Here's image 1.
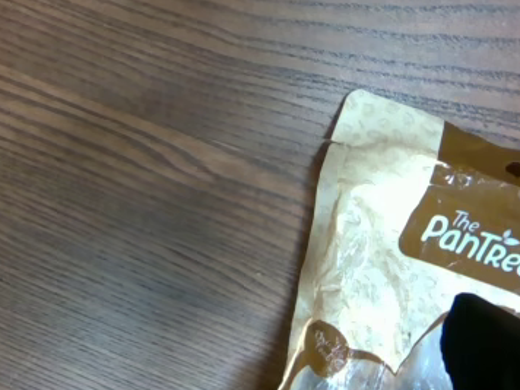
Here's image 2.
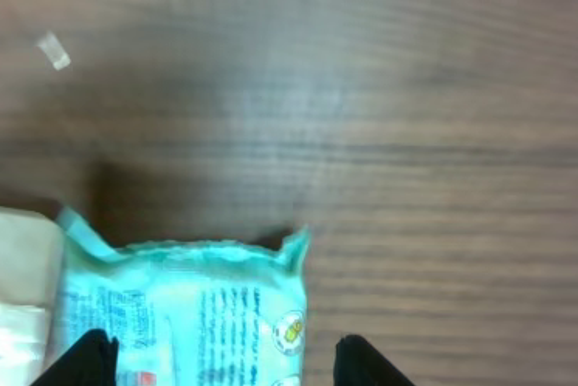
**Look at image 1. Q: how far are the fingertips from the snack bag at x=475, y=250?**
Approximately 166 mm.

